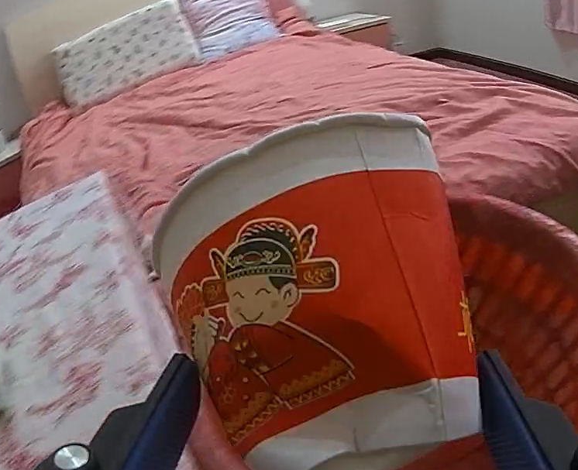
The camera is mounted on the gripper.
1. Give the depth of point (89, 145) relative to the camera.
It's 1.6 metres away.
2. What is the direct line distance between point (469, 62) and point (510, 223)?
They're about 2.9 metres apart.
3. Compare the depth of point (510, 223) and point (510, 28); which is closer to the camera?
Point (510, 223).
